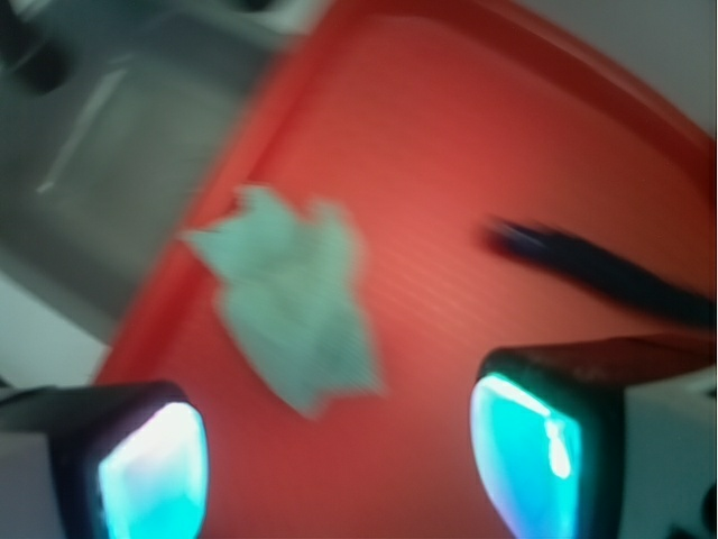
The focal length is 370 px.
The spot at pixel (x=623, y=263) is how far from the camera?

Looks like 15.4 centimetres.

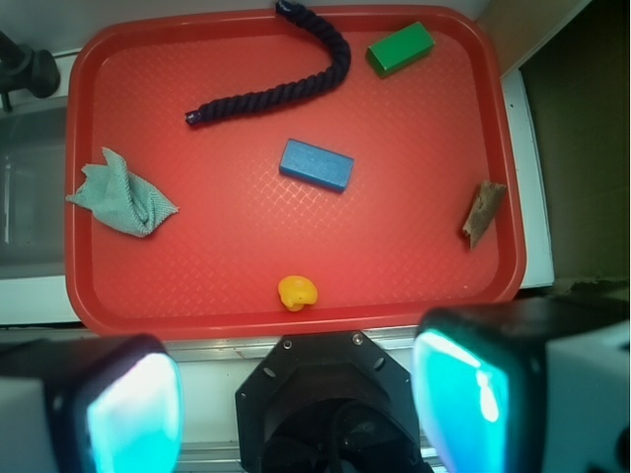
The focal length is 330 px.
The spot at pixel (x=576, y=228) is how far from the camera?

Looks like 26.6 centimetres.

